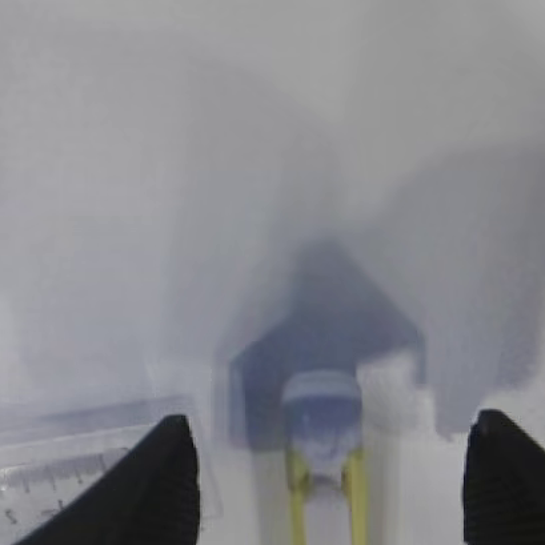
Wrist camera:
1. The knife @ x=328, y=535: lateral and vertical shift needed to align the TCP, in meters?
0.000 m to the right, 0.021 m down
